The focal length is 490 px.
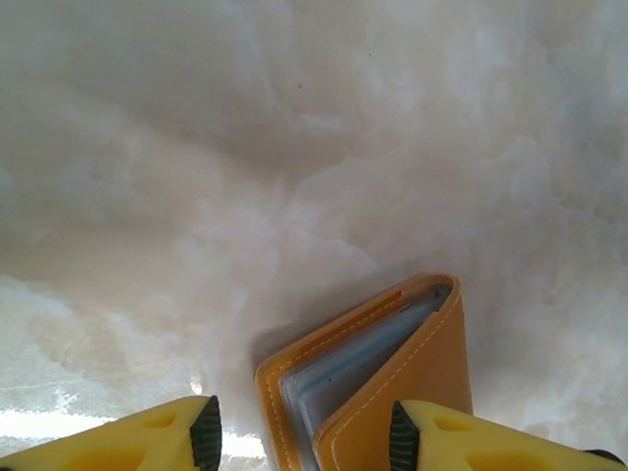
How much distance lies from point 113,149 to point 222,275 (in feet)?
0.144

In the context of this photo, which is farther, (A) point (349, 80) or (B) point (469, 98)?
(B) point (469, 98)

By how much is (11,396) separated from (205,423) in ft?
0.216

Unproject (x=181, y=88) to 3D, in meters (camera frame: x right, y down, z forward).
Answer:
(-0.032, -0.036, 0.118)

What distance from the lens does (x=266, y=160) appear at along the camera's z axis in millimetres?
133

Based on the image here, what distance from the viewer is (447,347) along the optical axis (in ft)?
0.518

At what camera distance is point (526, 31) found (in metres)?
0.168

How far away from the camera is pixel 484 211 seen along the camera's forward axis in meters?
0.180

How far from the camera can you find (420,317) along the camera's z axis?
15.7 centimetres

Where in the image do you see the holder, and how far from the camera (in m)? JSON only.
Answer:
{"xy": [421, 352], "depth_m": 0.147}

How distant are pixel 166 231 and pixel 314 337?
55mm

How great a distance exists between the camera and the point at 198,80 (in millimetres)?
119

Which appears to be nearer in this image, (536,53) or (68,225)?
(68,225)

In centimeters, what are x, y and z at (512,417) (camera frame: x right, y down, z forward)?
(9.2, 8.4, 22.3)

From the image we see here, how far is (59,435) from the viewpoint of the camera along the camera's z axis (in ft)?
0.403

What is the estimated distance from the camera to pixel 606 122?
20.2cm

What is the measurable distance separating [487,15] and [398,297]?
3.78 inches

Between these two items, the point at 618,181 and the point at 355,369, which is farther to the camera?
the point at 618,181
